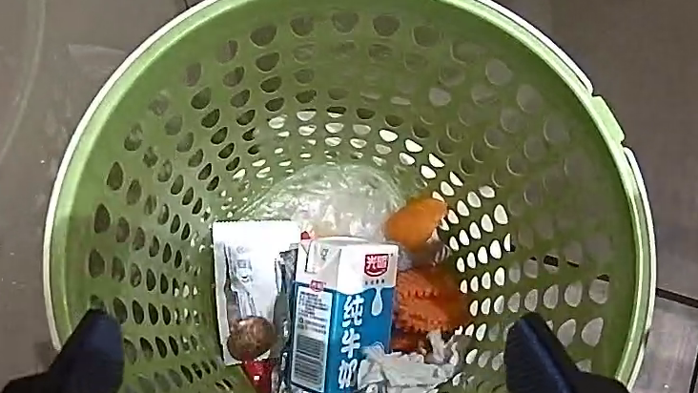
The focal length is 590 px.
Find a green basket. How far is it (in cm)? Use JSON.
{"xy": [133, 148], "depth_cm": 27.7}
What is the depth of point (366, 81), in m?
0.348
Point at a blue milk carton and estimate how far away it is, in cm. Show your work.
Pixel: (338, 320)
Edges: (293, 314), (391, 324)
Apparent size = sqrt((391 - 293)^2 + (324 - 314)^2) = 99 px
Physical size ≈ 6.9 cm
Depth = focal length * physical size / apparent size = 590 * 6.9 / 99 = 41.1 cm
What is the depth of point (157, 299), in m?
0.340
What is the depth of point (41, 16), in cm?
21.4
